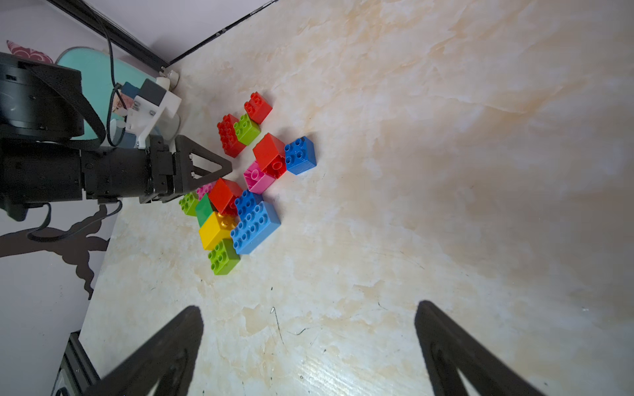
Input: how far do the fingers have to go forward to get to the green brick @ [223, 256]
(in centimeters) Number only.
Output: 15.6
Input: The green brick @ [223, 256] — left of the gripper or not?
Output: yep
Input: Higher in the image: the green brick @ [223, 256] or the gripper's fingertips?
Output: the green brick @ [223, 256]
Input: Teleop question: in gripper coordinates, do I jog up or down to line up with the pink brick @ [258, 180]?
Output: down
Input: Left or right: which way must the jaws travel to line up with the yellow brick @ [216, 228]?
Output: left
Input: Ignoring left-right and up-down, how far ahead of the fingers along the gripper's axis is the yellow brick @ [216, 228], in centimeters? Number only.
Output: 17.7
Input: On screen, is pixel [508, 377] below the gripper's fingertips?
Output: yep
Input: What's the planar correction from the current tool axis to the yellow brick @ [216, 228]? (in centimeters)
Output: left 12.3, then down 8.4
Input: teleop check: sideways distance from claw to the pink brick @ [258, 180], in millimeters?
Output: left 67
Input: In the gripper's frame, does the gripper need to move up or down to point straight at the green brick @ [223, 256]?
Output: down
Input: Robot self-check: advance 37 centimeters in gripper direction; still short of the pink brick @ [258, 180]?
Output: nope
